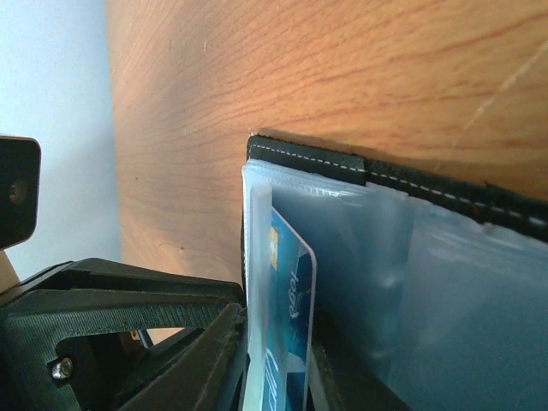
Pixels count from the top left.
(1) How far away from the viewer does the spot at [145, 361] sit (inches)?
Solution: 5.7
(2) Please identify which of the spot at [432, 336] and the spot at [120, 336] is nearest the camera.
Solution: spot at [432, 336]
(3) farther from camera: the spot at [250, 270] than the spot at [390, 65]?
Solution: yes
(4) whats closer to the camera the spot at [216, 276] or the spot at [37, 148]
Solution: spot at [37, 148]
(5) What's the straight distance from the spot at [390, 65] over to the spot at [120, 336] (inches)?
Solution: 5.7
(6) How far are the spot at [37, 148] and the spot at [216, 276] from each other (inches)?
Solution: 4.0
